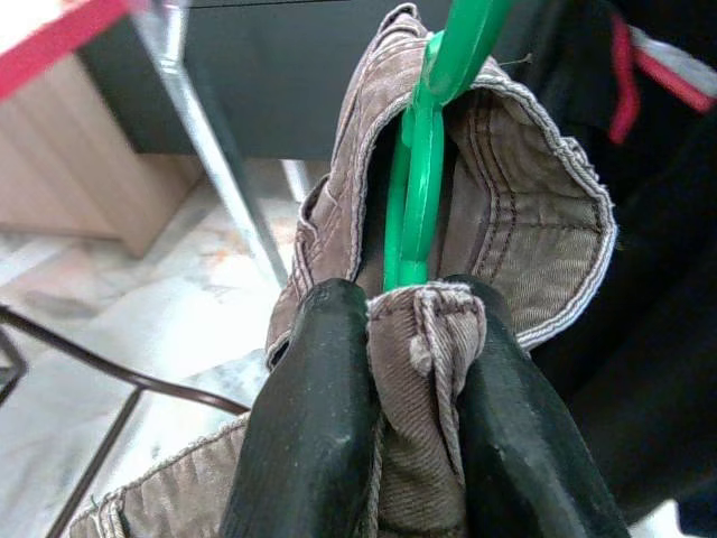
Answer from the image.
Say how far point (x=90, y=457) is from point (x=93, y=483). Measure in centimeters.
4.5
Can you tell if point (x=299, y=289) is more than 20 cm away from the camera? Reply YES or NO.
NO
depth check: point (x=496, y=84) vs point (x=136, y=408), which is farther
point (x=136, y=408)
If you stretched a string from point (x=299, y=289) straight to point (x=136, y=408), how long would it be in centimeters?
85.7
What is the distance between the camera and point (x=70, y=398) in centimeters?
87.2
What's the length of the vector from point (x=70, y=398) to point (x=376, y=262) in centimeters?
98.2
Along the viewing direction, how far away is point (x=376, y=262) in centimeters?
11.3
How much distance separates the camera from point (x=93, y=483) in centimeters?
77.5
